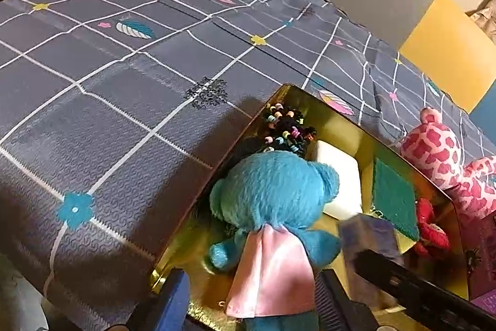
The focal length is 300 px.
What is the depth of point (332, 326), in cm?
9.1
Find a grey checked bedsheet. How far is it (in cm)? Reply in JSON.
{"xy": [84, 105], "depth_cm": 24.2}
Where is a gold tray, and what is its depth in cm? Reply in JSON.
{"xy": [200, 229], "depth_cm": 21.8}
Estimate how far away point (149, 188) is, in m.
0.23
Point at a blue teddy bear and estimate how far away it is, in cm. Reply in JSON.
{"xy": [272, 194], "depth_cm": 18.4}
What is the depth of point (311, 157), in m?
0.31
